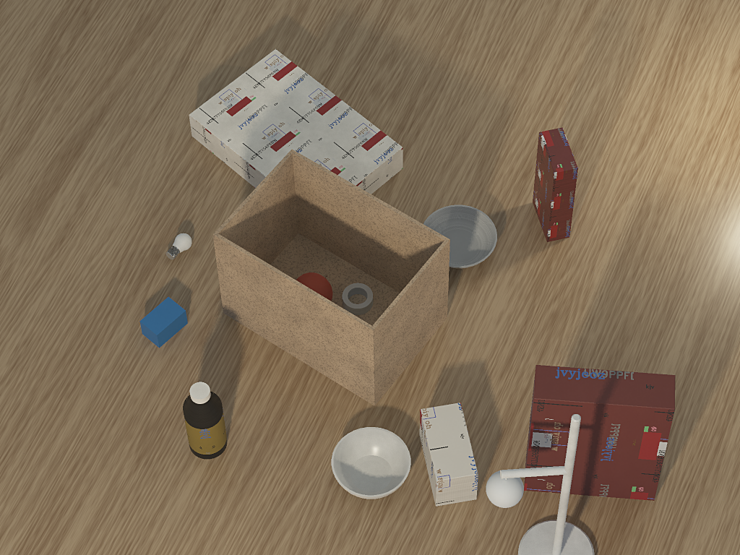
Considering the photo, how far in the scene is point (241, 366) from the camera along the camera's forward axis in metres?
3.177

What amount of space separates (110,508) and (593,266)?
0.875 metres

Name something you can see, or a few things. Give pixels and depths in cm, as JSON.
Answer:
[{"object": "block", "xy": [163, 321], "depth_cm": 318.1}, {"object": "box", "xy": [554, 184], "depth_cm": 317.2}]

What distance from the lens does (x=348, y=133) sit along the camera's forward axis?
335.9 cm

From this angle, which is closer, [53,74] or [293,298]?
[293,298]

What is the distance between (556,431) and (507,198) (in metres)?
0.585

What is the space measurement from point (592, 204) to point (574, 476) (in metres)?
0.550

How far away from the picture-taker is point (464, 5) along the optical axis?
11.792 ft

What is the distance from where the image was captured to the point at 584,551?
297.4cm

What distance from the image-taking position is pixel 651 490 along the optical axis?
3.008 meters

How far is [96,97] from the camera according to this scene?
348.6cm

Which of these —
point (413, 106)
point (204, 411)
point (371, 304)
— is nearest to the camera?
point (204, 411)

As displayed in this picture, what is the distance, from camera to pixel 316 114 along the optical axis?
3382mm

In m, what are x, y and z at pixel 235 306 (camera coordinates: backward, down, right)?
(-3.185, 0.045, -0.213)

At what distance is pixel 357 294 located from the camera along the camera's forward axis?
3.247 m

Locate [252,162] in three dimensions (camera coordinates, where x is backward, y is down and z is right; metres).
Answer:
(-3.327, -0.190, -0.195)

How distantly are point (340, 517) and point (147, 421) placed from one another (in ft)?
1.132

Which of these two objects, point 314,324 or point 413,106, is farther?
point 413,106
